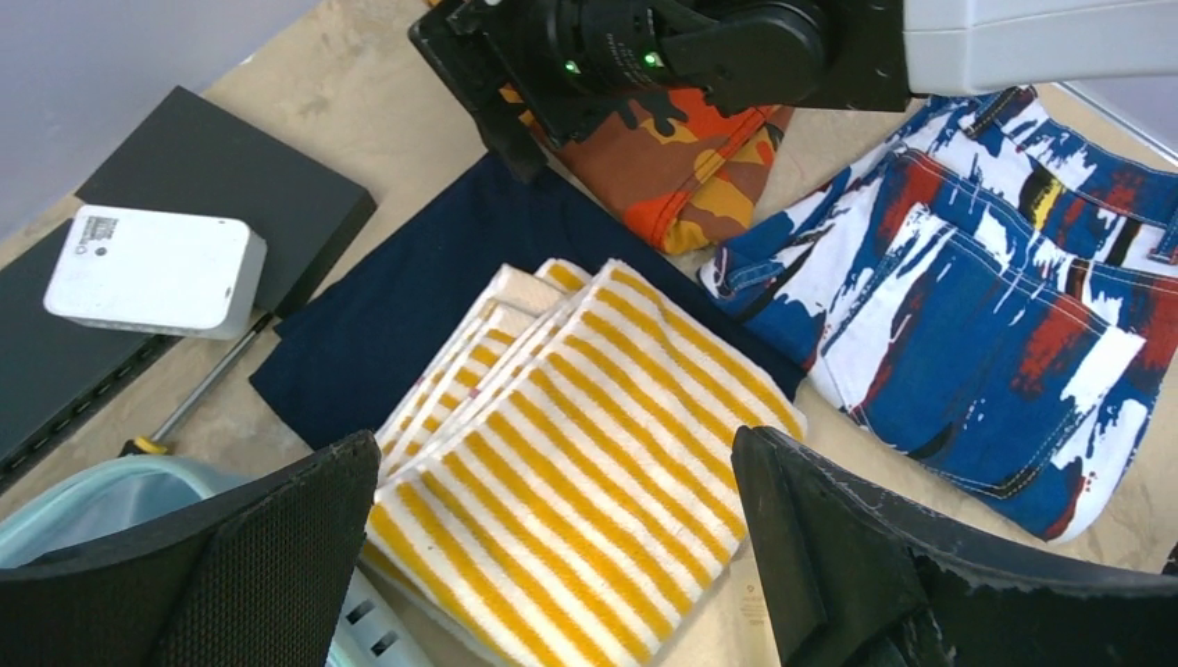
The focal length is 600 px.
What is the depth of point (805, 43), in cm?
17.9
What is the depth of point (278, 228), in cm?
37.9
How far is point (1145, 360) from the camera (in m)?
0.354
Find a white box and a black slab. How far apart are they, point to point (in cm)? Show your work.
White box: at (154, 271), depth: about 34.3 cm
Black slab: at (224, 196), depth: about 38.3 cm
Offset in the image plane: about 5.5 cm
Depth offset = 38.3 - 34.3 = 4.0 cm
Straight-line distance = sqrt(offset in the image plane^2 + depth offset^2) = sqrt(5.5^2 + 4.0^2) = 6.8 cm
